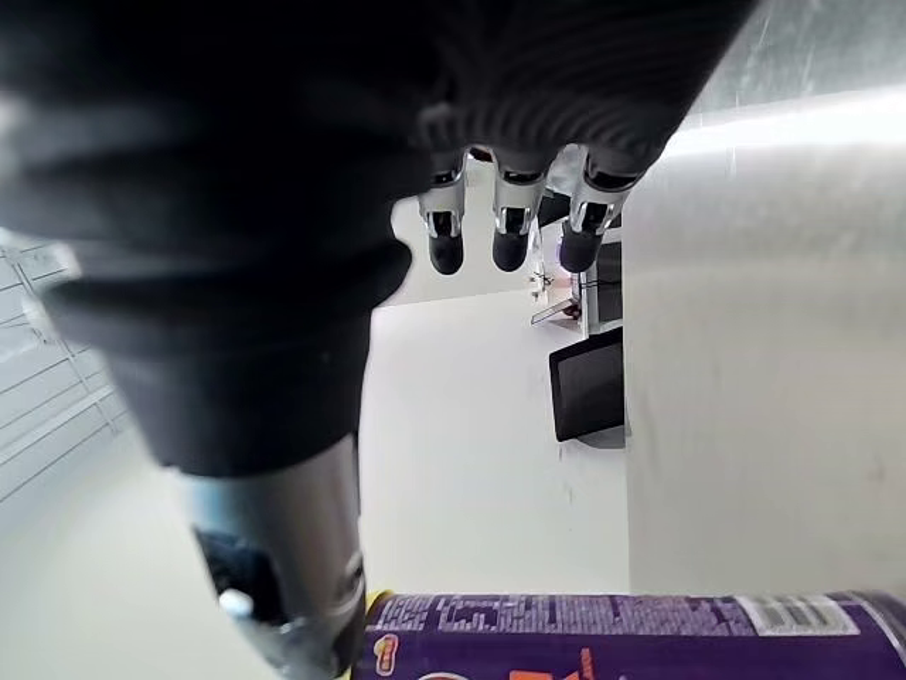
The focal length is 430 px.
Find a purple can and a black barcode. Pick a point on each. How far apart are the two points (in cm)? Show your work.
Purple can: at (838, 636), depth: about 13.5 cm
Black barcode: at (816, 615), depth: about 14.6 cm
Gap across the image: about 0.2 cm
Depth gap = 14.6 - 13.5 = 1.1 cm
Total distance = sqrt(gap across the image^2 + depth gap^2) = sqrt(0.2^2 + 1.1^2) = 1.1 cm
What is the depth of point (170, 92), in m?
0.041
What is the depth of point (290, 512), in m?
0.067
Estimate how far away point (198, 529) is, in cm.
6.9
